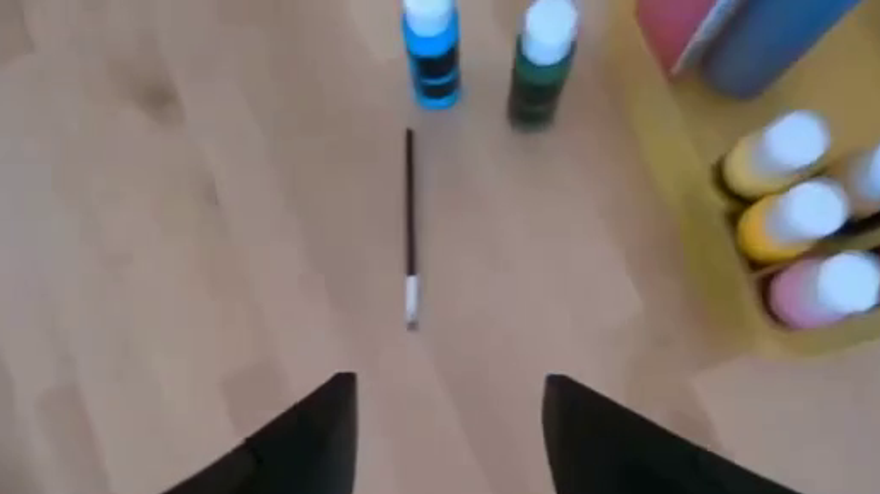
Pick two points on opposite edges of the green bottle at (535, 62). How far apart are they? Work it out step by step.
Actual size ~ 3.1 cm
Opposite edges: (514, 60), (570, 67)
Size in the image = sqrt((570 - 514)**2 + (67 - 60)**2) = 56 px
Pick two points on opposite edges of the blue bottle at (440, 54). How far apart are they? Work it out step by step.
Actual size ~ 3.0 cm
Opposite edges: (409, 54), (458, 54)
Size in the image = 458 - 409 = 49 px
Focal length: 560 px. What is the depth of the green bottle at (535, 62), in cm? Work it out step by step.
Distance from the camera = focal length * actual size / size in the image = 560 * 3.1 / 56 = 31.0 cm
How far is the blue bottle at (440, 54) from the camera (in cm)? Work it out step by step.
Distance from the camera = focal length * actual size / size in the image = 560 * 3.0 / 49 = 34.3 cm
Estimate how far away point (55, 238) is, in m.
0.406
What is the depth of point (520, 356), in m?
0.359
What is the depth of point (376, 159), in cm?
38.8
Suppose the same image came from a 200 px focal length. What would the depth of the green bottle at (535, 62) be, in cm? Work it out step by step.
Distance from the camera = focal length * actual size / size in the image = 200 * 3.1 / 56 = 11.1 cm
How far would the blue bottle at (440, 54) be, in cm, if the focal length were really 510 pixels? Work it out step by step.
Distance from the camera = focal length * actual size / size in the image = 510 * 3.0 / 49 = 31.2 cm
